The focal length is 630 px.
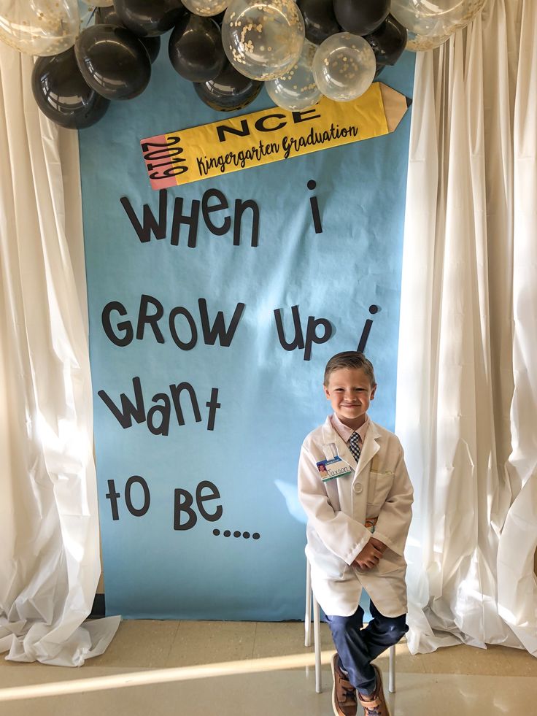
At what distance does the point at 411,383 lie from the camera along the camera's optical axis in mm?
2346

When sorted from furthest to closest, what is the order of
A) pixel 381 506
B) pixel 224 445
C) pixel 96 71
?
pixel 224 445
pixel 381 506
pixel 96 71

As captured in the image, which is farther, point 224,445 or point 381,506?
point 224,445

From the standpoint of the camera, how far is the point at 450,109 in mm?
2230

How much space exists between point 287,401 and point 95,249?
949 millimetres

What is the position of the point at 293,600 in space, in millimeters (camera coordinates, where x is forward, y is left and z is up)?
(2609, -105, -1006)

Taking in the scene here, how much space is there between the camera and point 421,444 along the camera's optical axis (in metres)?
2.38

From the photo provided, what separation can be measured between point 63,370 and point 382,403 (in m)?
1.24

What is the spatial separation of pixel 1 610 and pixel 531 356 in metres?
2.29

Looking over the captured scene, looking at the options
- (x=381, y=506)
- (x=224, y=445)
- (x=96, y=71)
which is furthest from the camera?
(x=224, y=445)

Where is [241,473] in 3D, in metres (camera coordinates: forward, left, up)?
(2.54, 0.11, -0.47)

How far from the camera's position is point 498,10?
218cm

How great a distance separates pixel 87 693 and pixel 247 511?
0.86 metres

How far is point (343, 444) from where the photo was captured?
2125 mm

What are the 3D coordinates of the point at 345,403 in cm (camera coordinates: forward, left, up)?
(211, -26, -15)

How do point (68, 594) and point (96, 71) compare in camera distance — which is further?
point (68, 594)

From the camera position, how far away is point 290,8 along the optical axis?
1.67 meters

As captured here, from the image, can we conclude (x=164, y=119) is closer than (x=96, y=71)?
No

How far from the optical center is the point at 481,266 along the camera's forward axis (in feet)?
7.44

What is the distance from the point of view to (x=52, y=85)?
1932 millimetres

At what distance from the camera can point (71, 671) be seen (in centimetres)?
233

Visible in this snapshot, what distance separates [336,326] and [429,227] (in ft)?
1.64

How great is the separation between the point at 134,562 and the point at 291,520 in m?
0.68
